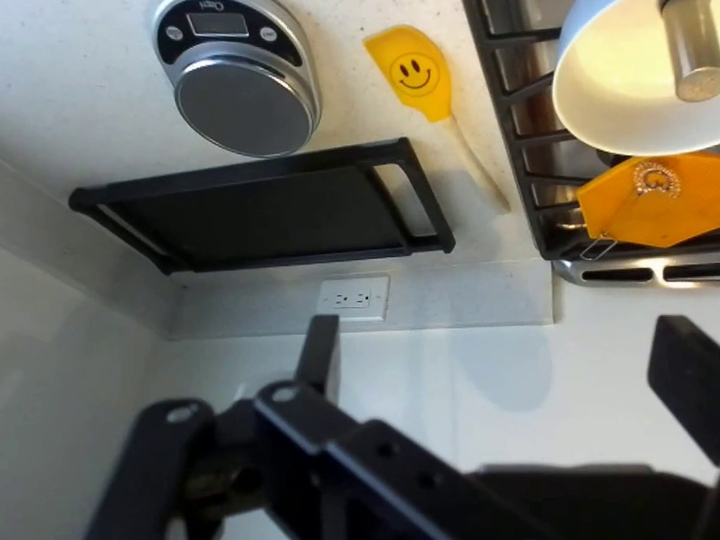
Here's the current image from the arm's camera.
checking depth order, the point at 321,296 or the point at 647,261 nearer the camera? the point at 647,261
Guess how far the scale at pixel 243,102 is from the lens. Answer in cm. 53.1 cm
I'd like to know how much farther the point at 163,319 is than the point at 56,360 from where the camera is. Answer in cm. 20.3 cm
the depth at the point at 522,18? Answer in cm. 44.7 cm
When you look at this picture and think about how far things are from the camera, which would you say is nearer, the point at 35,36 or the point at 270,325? the point at 35,36
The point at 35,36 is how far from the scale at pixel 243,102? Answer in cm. 20.0 cm
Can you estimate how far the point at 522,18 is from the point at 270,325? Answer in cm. 71.2 cm
